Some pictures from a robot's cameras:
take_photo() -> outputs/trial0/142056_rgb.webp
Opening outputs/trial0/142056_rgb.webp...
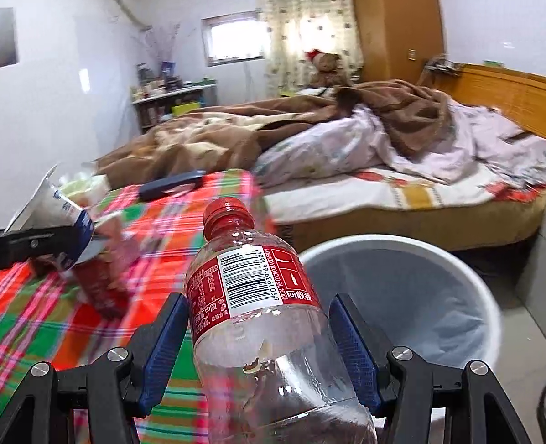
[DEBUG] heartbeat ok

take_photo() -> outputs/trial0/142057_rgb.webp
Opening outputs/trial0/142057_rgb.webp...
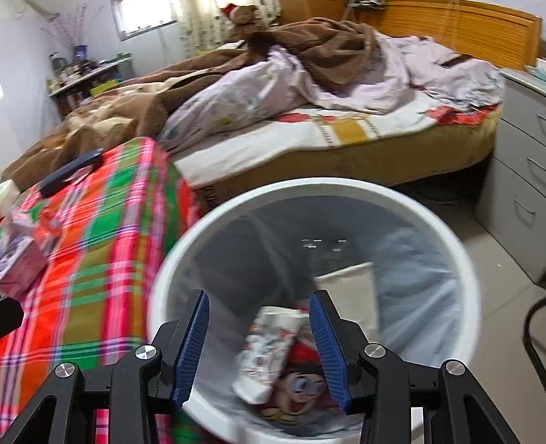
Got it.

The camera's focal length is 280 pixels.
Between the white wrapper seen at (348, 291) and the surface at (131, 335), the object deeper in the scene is the white wrapper seen at (348, 291).
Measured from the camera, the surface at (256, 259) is 0.302 meters away.
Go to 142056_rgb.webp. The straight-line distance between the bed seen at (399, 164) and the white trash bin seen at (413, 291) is 0.643 meters.
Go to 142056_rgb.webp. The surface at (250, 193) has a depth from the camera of 0.516 meters.
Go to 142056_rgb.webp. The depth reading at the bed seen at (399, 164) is 0.848 meters.
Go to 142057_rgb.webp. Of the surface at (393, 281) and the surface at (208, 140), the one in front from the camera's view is the surface at (393, 281).
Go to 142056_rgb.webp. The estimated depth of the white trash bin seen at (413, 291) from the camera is 0.320 meters.
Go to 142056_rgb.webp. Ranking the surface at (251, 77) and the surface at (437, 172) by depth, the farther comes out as the surface at (251, 77).
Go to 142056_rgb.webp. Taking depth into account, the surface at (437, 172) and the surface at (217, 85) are 2.434 meters apart.
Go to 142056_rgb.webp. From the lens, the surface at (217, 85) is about 2.583 meters away.
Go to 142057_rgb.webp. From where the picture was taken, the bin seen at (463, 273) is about 0.168 meters away.
